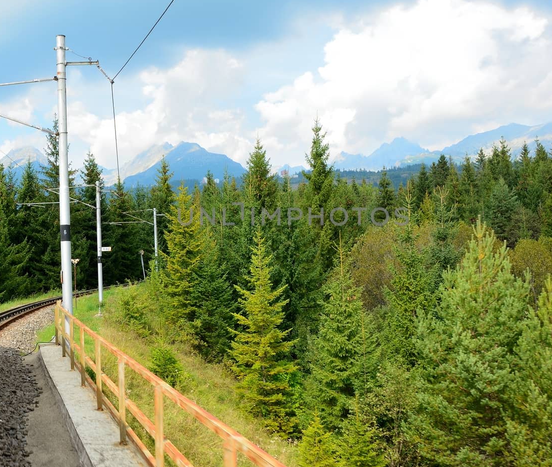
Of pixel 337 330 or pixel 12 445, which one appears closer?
pixel 12 445

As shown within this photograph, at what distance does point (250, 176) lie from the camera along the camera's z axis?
42.7 meters

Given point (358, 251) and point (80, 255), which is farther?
point (80, 255)

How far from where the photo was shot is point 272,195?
4204cm

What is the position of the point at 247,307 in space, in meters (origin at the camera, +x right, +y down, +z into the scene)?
(-1.54, 4.07, 30.57)

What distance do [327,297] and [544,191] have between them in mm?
52034

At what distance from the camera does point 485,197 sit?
76807 mm

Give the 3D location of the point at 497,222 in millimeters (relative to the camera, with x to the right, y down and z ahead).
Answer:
(28184, -1454, 69099)

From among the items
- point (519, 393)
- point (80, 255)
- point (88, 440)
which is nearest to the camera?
point (88, 440)

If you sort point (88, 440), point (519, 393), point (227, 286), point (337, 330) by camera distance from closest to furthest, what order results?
point (88, 440) → point (519, 393) → point (337, 330) → point (227, 286)

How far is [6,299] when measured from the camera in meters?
45.4

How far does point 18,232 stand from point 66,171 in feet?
129

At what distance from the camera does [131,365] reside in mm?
5717

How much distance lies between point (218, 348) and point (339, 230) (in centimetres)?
1511

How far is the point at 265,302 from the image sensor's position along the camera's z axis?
1195 inches

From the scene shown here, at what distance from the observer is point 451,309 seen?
2463 centimetres

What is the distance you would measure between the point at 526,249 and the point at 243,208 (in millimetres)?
29452

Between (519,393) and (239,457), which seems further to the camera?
(519,393)

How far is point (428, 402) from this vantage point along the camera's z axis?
2307cm

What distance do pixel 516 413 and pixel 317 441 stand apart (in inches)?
360

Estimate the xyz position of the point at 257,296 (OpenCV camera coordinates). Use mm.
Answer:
(-1004, 3408, 30277)

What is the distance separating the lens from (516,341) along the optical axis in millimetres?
24894

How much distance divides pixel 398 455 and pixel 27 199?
129 ft
